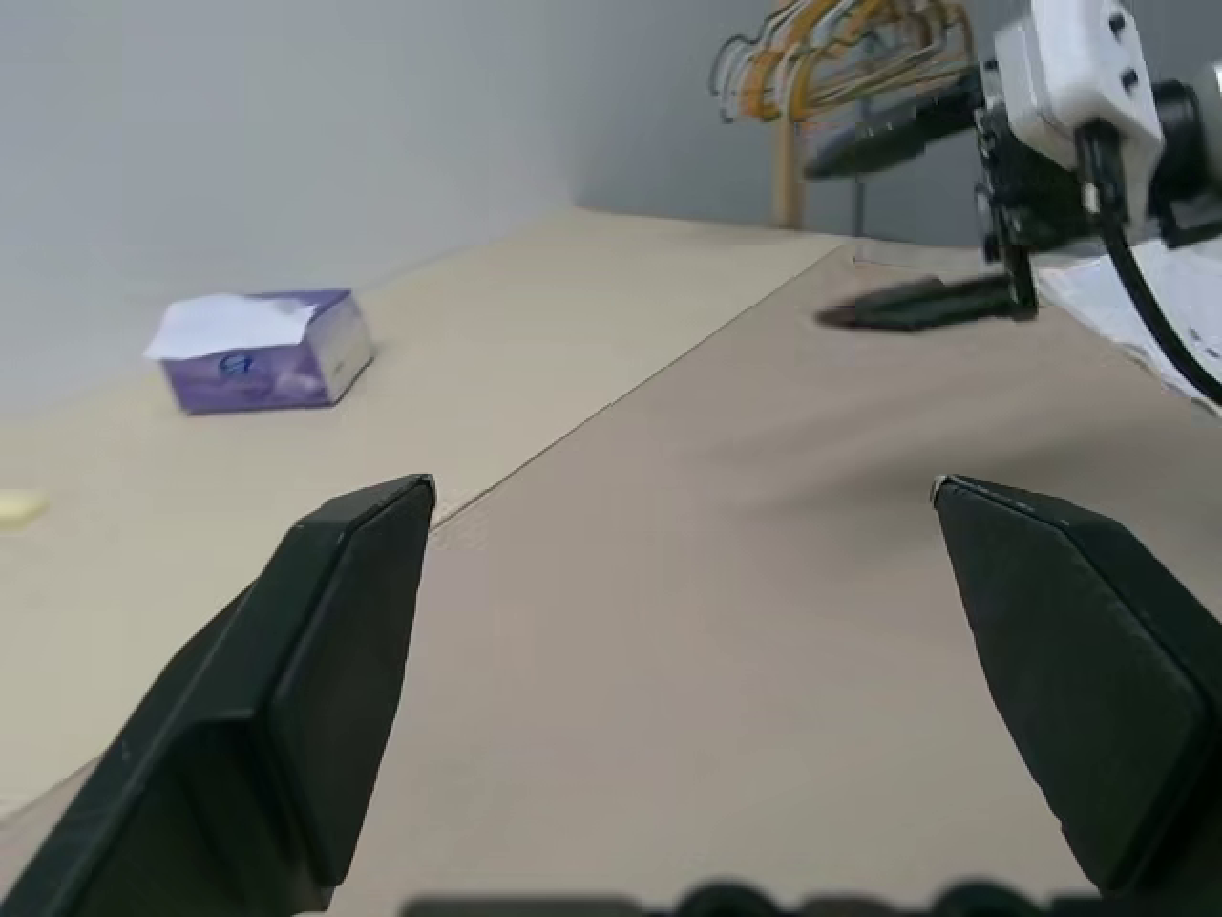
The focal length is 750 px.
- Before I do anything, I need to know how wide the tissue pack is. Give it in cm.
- I'd put it at 8.0 centimetres.
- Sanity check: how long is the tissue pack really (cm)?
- It's about 14.6 centimetres long.
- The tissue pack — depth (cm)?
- It's about 49.4 centimetres away.
